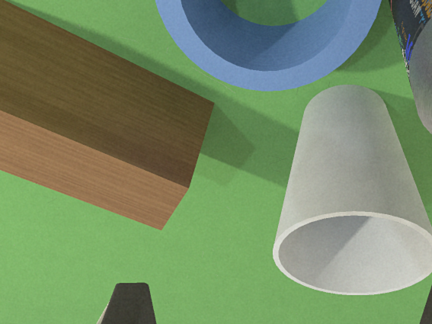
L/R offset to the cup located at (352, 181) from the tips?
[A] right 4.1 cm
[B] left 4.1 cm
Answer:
[A]
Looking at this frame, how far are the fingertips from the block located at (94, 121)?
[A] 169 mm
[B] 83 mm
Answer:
[A]
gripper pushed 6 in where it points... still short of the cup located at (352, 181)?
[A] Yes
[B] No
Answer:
[B]
